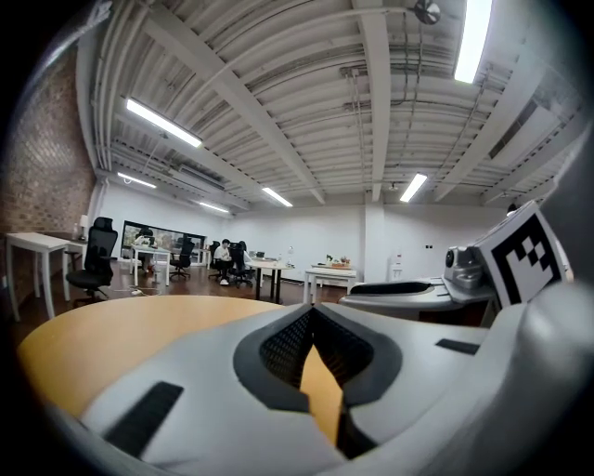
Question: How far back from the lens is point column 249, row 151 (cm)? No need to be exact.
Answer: Depth: 235 centimetres.

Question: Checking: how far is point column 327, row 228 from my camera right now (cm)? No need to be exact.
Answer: Depth: 409 centimetres.

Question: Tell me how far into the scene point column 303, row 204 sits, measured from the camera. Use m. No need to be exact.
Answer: Looks like 4.37 metres.

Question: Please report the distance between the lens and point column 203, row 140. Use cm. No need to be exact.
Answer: It's about 195 centimetres away.

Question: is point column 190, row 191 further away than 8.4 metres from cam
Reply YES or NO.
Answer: NO.

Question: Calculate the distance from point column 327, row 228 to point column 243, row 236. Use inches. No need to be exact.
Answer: About 114 inches apart.

